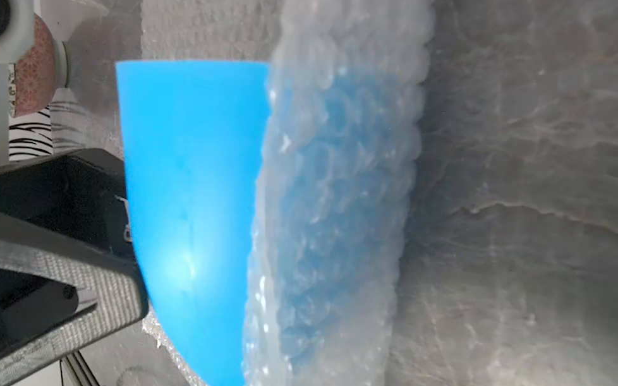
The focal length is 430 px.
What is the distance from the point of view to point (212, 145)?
9.9 centimetres

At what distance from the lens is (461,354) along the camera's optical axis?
0.438ft

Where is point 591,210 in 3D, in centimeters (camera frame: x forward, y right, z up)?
(10.8, 6.6, -0.5)

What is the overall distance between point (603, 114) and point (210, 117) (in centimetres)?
9.0

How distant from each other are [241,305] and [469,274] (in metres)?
0.070

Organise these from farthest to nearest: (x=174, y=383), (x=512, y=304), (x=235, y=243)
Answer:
(x=174, y=383), (x=512, y=304), (x=235, y=243)

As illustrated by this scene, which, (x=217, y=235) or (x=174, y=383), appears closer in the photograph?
(x=217, y=235)

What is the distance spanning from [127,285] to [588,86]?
130 millimetres

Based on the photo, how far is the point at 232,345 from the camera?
0.346ft

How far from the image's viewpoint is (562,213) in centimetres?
11.3

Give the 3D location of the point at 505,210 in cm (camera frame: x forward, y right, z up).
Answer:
(12.2, 5.3, -0.5)

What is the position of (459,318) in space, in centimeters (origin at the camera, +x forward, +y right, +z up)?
(13.3, 4.5, -3.7)

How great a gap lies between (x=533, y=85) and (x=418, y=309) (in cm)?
7.0

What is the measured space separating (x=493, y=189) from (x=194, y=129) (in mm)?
83

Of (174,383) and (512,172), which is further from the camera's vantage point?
(174,383)

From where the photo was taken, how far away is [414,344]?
0.146 metres

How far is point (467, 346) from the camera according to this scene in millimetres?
132

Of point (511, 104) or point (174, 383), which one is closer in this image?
point (511, 104)

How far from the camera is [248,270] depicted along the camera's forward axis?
0.333 feet

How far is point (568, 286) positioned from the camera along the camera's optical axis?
4.40 inches

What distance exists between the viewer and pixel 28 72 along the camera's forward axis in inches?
16.48

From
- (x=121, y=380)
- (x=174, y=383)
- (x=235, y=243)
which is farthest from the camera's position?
(x=121, y=380)
